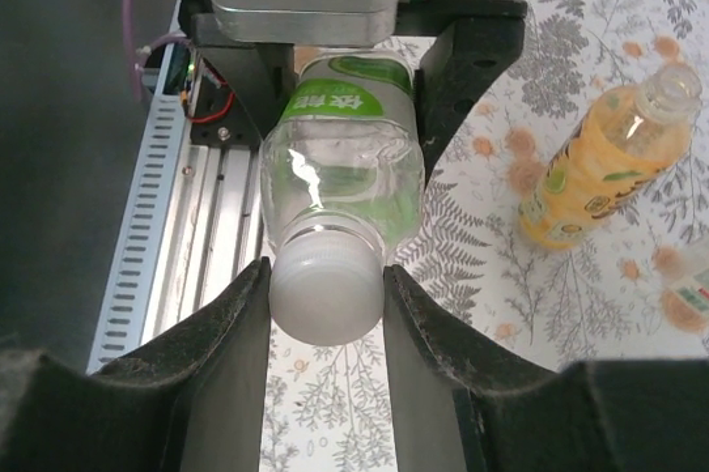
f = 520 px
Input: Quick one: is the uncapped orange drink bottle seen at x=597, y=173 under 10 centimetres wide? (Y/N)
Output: Y
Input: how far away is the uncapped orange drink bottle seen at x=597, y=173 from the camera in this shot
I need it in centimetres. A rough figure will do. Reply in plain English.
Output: Relative to the camera, the uncapped orange drink bottle seen at x=597, y=173 sits at a depth of 34 centimetres.
